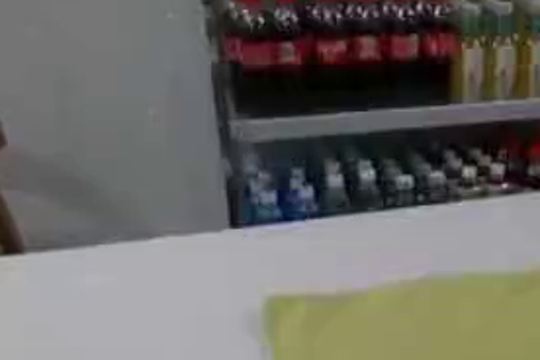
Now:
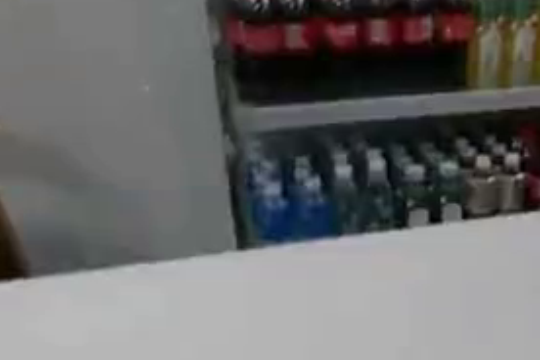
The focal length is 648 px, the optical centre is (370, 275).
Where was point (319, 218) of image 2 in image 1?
hidden
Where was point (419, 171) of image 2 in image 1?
[408, 180]
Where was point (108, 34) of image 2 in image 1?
[113, 55]
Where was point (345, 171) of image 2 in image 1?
[337, 180]
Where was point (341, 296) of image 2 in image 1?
[315, 263]
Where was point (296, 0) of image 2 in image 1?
[290, 20]
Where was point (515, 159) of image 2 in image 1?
[500, 169]
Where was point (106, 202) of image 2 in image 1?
[110, 216]
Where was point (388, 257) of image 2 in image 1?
[360, 233]
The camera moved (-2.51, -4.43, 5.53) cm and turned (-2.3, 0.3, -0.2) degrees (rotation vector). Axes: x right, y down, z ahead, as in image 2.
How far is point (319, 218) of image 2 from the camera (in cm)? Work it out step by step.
In image 1: hidden, so can't triangulate
Estimated depth ≈ 128.7 cm
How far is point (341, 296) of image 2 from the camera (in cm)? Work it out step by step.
In image 1: (315, 263)
Lens distortion: small
With the camera's turn undone = (315, 263) rotated by (2.3, -0.3, 0.2) degrees = (312, 237)
Disparity in y = 237 − 296 = -59 px
Pixels from centre = 237 − 275 = -38 px
Depth = (focal length × move down − pixels from centre × move ahead) ÷ disparity = (648 × (-4.43) − (-38) × 5.53) ÷ (-59) = (-2870.64 − (-210.14)) ÷ (-59) = -2660.5 ÷ (-59) = 45.1 cm
